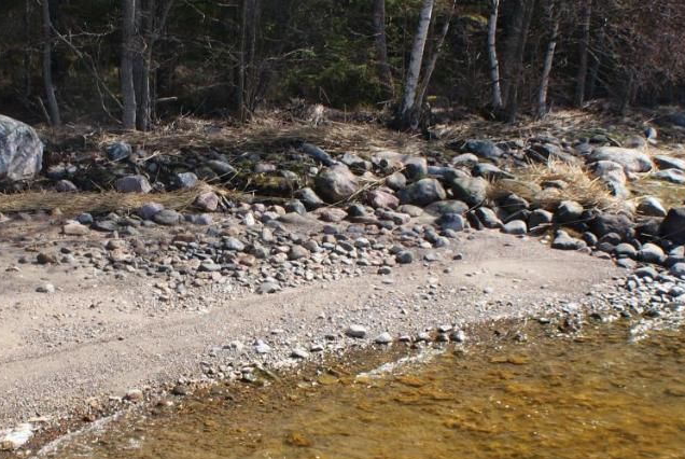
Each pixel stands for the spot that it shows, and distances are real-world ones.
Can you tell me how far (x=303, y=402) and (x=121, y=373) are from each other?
1.39m

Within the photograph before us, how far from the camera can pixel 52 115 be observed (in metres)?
16.1

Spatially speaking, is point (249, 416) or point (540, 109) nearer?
point (249, 416)

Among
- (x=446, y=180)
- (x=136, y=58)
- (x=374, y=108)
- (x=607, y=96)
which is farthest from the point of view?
(x=607, y=96)

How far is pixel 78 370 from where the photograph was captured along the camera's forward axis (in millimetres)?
6849

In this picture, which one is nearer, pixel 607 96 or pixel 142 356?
pixel 142 356

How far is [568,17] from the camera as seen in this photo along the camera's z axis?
57.5ft

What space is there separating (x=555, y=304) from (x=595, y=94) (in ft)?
46.1

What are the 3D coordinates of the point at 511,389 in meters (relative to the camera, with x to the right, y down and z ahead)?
(1.27, 1.23, 7.27)

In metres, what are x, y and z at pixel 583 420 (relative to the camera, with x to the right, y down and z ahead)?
(1.69, 1.36, 6.80)

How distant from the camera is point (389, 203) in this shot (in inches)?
447

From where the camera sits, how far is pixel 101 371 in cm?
688

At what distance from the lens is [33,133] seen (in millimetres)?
11933

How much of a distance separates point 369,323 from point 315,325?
512 millimetres

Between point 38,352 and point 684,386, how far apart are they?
5031 mm

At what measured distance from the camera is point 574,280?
9872mm

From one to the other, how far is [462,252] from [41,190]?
5.10 m

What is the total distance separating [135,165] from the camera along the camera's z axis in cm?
1189

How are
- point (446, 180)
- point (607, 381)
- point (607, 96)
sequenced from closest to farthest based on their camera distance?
point (607, 381)
point (446, 180)
point (607, 96)

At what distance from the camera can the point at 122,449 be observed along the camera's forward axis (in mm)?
5855

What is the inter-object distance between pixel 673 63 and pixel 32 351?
14090mm

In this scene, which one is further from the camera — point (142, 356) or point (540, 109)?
point (540, 109)

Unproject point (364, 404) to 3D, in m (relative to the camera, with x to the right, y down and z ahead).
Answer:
(0.16, 1.28, 6.82)
